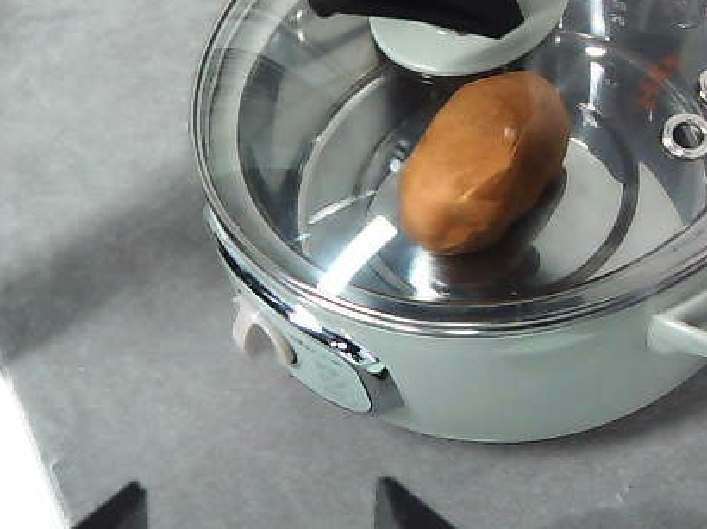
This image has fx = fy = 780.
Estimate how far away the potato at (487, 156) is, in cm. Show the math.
Physical size: about 8.9 cm
Edges: (420, 243), (546, 81)
Size in the image = sqrt((546 - 420)^2 + (243 - 81)^2) = 205 px
Distance from the camera = focal length * physical size / size in the image = 780 * 8.9 / 205 = 33.9 cm
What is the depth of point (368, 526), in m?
0.379
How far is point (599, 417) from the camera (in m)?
0.333
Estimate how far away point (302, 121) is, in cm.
41.5
